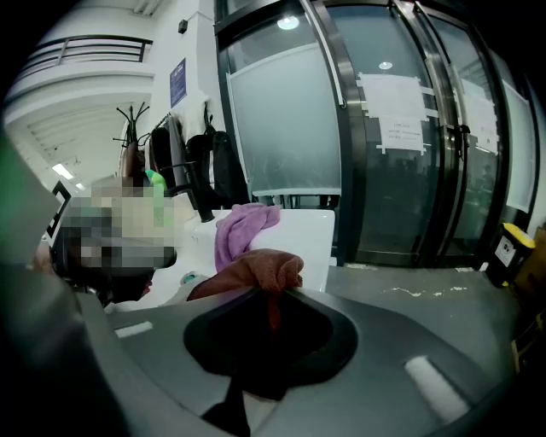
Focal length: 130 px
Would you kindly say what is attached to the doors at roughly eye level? White sheets of paper
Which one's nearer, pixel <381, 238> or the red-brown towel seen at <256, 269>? red-brown towel seen at <256, 269>
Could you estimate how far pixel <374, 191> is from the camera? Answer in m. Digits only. 0.788
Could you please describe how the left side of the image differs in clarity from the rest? Part of it is pixelated
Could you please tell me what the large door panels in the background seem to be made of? They seem to be made of glass set in metal frames.
